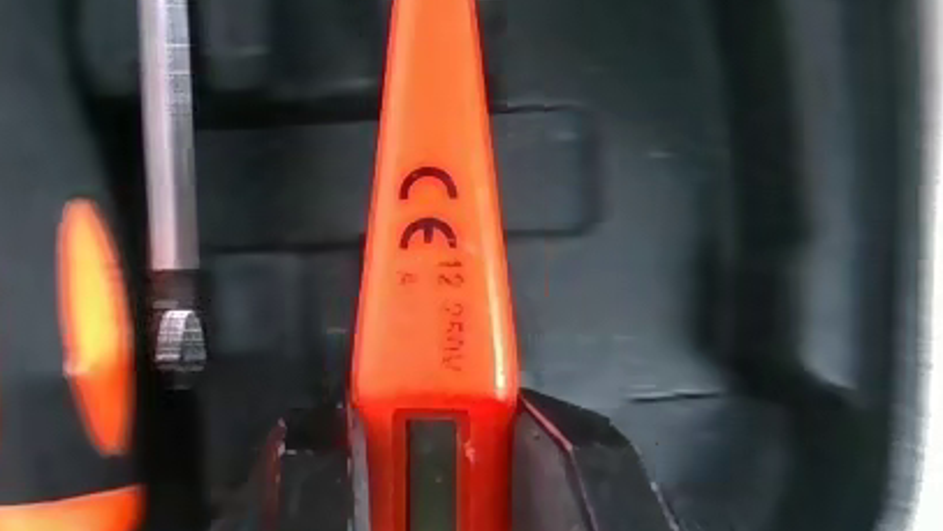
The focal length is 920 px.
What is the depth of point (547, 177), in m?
0.14
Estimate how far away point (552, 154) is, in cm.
13.6
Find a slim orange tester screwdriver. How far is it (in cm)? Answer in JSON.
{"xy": [434, 383], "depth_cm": 9.2}
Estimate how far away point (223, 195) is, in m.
0.13
